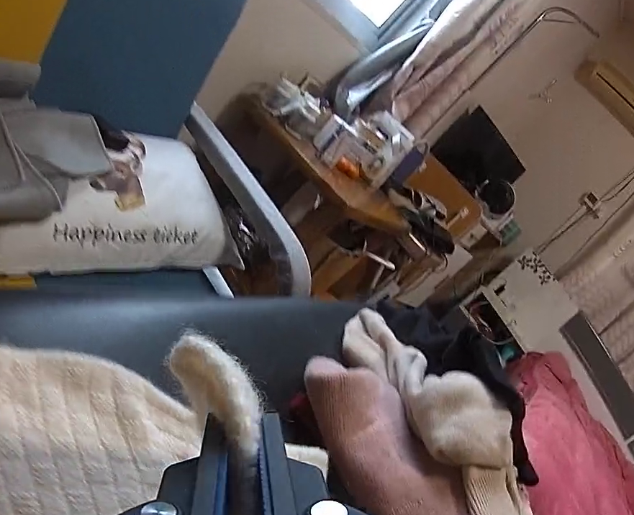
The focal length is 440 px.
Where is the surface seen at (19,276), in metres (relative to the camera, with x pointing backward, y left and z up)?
(-0.516, 0.415, -0.019)

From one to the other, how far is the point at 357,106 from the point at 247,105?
16.05 inches

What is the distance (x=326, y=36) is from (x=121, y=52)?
2.787 feet

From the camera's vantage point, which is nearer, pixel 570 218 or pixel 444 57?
pixel 444 57

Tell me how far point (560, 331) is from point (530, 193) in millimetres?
969

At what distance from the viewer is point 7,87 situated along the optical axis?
0.534 metres

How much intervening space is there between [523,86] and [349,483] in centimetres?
260.5

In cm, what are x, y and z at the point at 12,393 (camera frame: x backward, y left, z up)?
(-22.8, 19.8, -8.7)

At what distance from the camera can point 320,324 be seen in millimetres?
631

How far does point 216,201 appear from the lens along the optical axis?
878 millimetres

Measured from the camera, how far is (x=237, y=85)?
1280mm

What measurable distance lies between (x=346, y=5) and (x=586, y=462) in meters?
1.878

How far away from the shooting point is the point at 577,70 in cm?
258.4

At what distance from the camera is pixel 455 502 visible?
399mm

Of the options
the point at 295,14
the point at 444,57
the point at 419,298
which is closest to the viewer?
the point at 295,14

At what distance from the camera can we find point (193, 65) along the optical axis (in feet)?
2.750

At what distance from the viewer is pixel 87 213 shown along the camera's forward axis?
0.581m

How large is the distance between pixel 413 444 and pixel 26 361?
0.397 meters

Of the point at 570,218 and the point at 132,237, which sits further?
the point at 570,218

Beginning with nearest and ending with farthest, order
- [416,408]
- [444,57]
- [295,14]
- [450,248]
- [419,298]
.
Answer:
1. [416,408]
2. [295,14]
3. [444,57]
4. [450,248]
5. [419,298]

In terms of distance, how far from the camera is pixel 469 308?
9.607ft

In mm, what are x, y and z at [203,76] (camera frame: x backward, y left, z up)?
(-873, 231, 396)

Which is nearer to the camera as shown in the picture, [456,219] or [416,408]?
[416,408]
